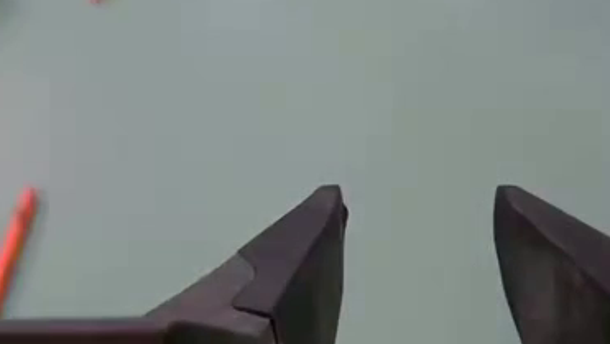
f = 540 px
**Distance and direction, both horizontal and vertical, from the gripper's aim to the orange crayon at (0, 274)?
(1) right by 0.216 metres / down by 0.124 metres
(2) left by 0.216 metres / down by 0.124 metres
(3) right by 0.216 metres / up by 0.124 metres
(4) left by 0.216 metres / up by 0.124 metres**
(2)

**Give the along-axis distance from the fingertip plane to the orange crayon at (0, 274).
(1) 0.149 metres
(2) 0.087 metres**
(1)

